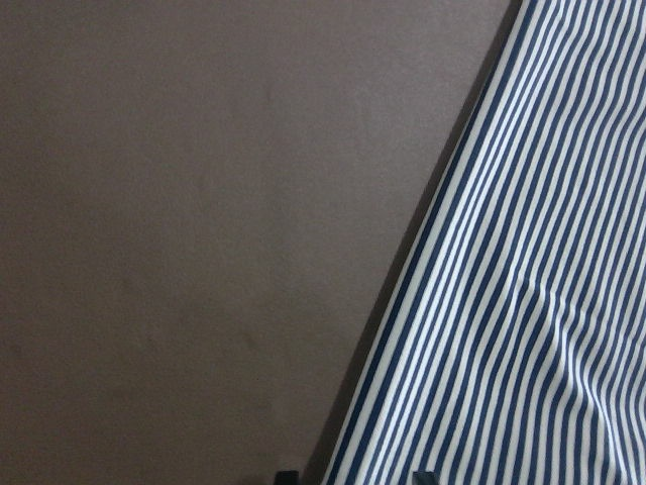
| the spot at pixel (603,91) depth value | 22.1 cm |
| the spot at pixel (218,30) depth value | 16.3 cm |
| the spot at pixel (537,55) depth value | 20.8 cm |
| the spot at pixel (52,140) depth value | 14.3 cm |
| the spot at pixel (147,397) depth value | 14.7 cm |
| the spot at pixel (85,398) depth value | 14.1 cm |
